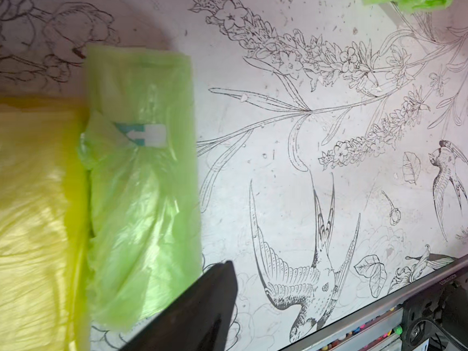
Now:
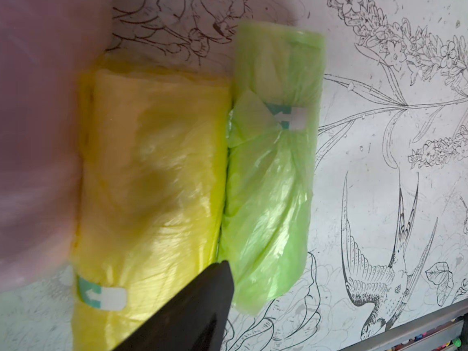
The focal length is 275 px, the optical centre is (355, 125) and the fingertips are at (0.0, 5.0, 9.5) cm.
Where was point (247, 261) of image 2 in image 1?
[113, 280]
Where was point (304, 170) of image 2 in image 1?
[171, 183]
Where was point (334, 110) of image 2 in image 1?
[227, 121]
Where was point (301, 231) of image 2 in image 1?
[180, 243]
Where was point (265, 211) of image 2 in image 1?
[124, 228]
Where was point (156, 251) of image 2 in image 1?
out of view
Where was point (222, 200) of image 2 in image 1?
[84, 222]
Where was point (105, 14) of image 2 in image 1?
out of view
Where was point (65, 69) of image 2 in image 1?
out of view
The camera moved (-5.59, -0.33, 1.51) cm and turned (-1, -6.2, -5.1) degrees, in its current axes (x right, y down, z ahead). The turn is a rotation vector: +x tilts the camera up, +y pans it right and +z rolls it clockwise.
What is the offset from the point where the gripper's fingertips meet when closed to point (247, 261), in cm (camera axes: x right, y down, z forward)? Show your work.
In image 1: (113, 280)
Lens distortion: small
Without the rotation = (113, 280) rotated by (1, 6.2, 5.1) degrees = (152, 242)
Shift in x = 152 - 247 = -95 px
Pixels from centre = 152 - 355 = -203 px
Depth = (focal length * move right - pixels from centre * move ahead) / shift = (275 * (-5.59) - (-203) * 1.51) / (-95) = (-1537.25 - (-306.53)) / (-95) = -1230.72 / (-95) = 13.0 cm
Right of the camera ~ -5.0 cm
Down from the camera ~ 6.0 cm
From the fingertips = (right, down, depth) - fingertips = (-5.0, 6.0, 13.0) - (0.0, 5.0, 9.5) = (-5.0, 1.0, 3.5) cm
Would closing now pinch that exact spot? no
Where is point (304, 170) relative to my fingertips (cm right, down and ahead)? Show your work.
In image 1: (171, 183)
Lens distortion: small
Without the rotation = (171, 183) rotated by (1, 6.2, 5.1) degrees = (208, 160)
Shift in x = 208 - 304 = -96 px
Pixels from centre = 208 - 355 = -147 px
Depth = (focal length * move right - pixels from centre * move ahead) / shift = (275 * (-5.59) - (-147) * 1.51) / (-96) = (-1537.25 - (-221.97)) / (-96) = -1315.28 / (-96) = 13.7 cm
Right of the camera ~ -2.6 cm
Down from the camera ~ 2.1 cm
From the fingertips = (right, down, depth) - fingertips = (-2.6, 2.1, 13.7) - (0.0, 5.0, 9.5) = (-2.6, -2.9, 4.2) cm
Would closing now pinch that exact spot? no
